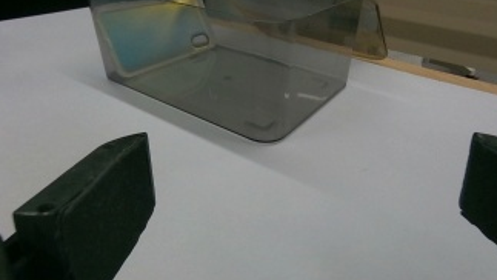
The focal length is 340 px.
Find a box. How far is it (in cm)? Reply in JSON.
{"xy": [230, 43], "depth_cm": 24.1}
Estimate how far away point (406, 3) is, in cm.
134.4
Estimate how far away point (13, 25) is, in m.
0.50
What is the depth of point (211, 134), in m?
0.28
